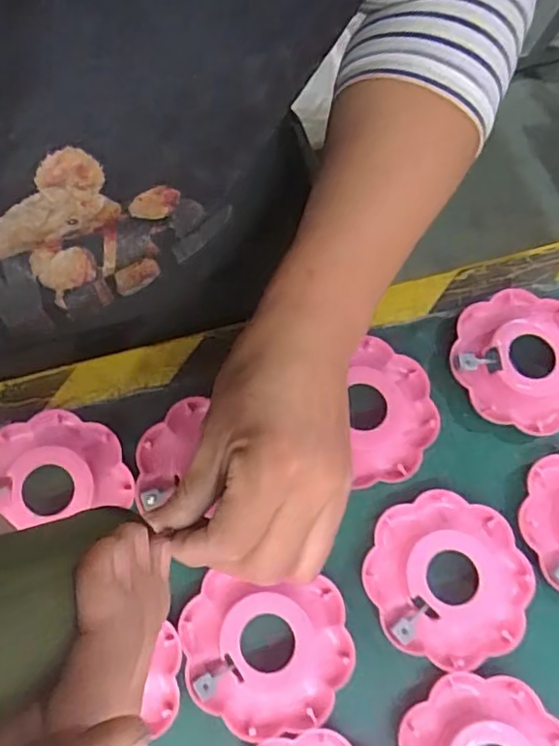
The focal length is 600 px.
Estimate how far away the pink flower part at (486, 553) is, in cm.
31.7
